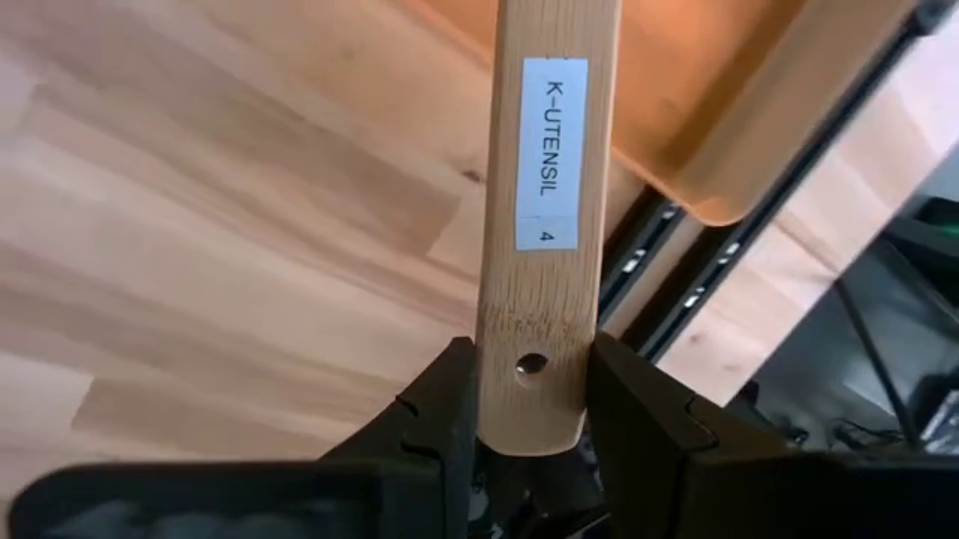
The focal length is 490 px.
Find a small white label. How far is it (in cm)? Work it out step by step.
Pixel: (555, 77)
Endpoints: (546, 249), (556, 59)
Apparent size = √((556 - 546)² + (249 - 59)²) = 190 px
Actual size ≈ 3.5 cm
Depth = focal length × actual size / apparent size = 490 × 3.5 / 190 = 9.0 cm
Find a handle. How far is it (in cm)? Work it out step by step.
Pixel: (558, 35)
Endpoints: (485, 222), (600, 230)
Apparent size = √((600 - 485)² + (230 - 222)²) = 115 px
Actual size ≈ 2.2 cm
Depth = focal length × actual size / apparent size = 490 × 2.2 / 115 = 9.4 cm
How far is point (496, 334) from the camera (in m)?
0.096
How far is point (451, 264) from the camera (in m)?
0.266
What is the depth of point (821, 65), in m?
0.220
